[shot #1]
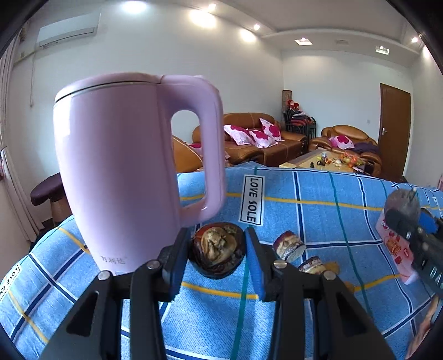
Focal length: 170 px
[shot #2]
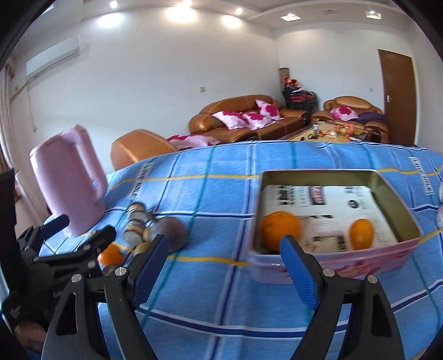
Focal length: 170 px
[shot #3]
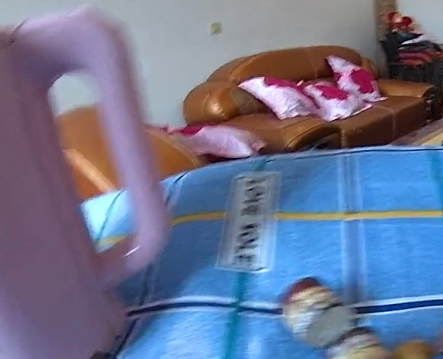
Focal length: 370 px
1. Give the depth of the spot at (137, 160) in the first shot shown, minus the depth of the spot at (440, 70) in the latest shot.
-3052 mm
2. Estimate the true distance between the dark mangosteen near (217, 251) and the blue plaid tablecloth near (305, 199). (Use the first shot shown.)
roughly 214 mm
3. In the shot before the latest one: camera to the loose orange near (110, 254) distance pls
roughly 181 mm
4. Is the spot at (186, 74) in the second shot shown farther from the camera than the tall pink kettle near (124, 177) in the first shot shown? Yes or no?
yes
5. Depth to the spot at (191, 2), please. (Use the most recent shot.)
roughly 2378 mm
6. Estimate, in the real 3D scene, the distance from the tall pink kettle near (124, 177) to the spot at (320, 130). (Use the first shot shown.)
roughly 4360 mm
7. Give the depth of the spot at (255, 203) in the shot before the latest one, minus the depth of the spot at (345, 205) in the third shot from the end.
-54 mm
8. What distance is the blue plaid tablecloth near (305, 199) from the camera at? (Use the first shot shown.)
roughly 253 mm
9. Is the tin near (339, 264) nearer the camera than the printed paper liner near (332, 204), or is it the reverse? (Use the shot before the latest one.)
the tin
